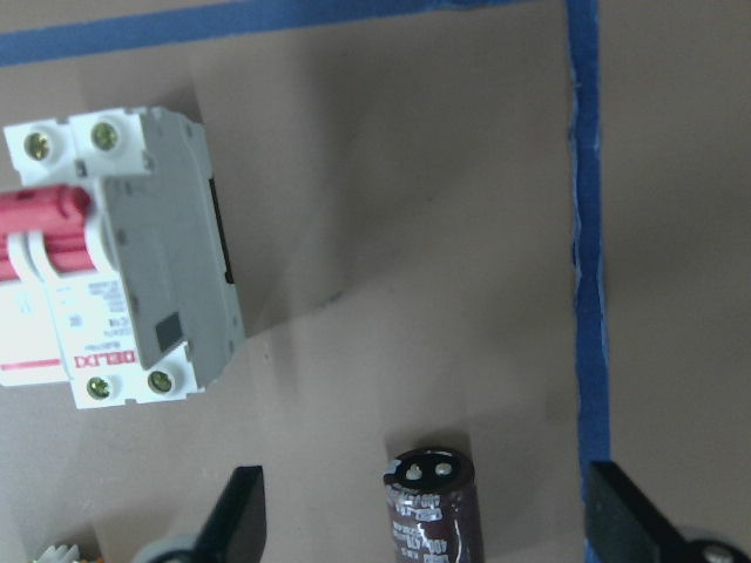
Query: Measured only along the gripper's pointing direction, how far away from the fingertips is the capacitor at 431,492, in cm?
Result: 0.8 cm
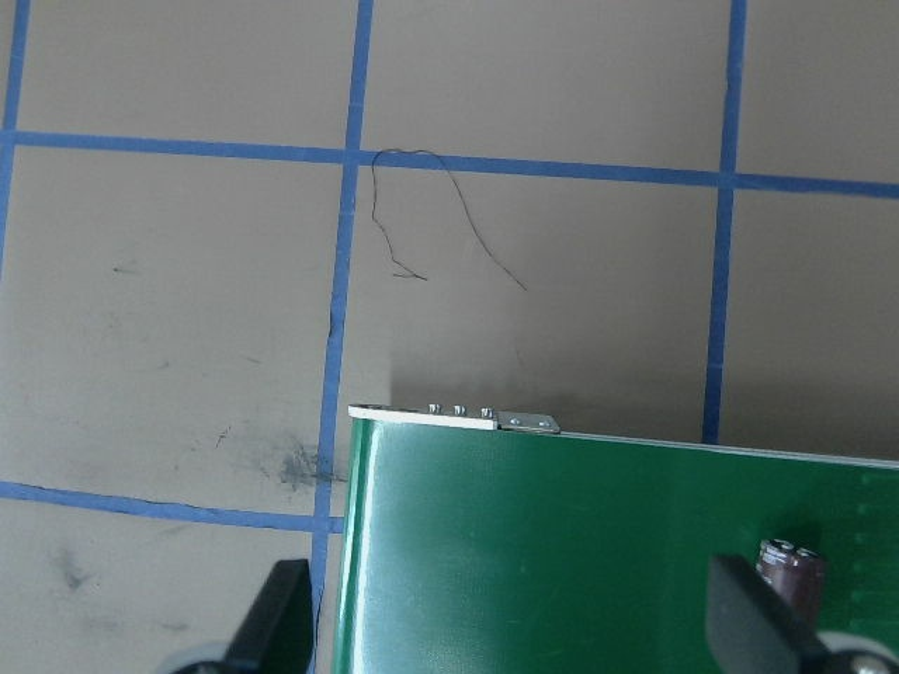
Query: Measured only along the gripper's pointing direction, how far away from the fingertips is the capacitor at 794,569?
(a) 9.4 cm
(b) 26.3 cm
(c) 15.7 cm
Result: (c) 15.7 cm
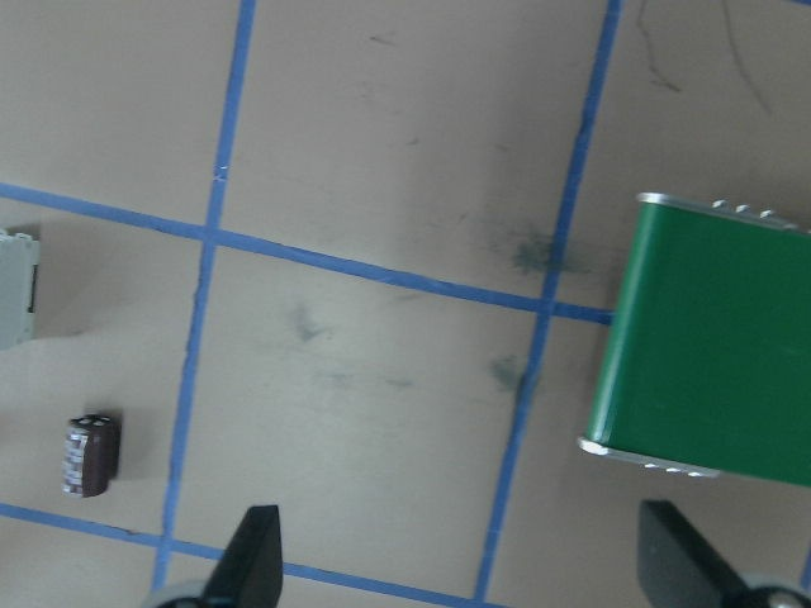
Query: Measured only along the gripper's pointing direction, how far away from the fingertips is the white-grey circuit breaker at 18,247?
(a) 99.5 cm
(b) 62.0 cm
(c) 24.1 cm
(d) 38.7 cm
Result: (c) 24.1 cm
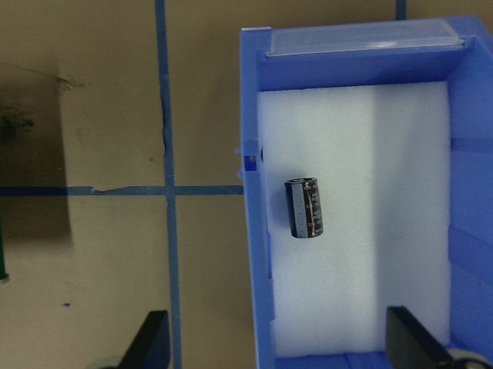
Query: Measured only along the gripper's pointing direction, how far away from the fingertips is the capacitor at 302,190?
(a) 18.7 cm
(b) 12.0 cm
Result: (a) 18.7 cm
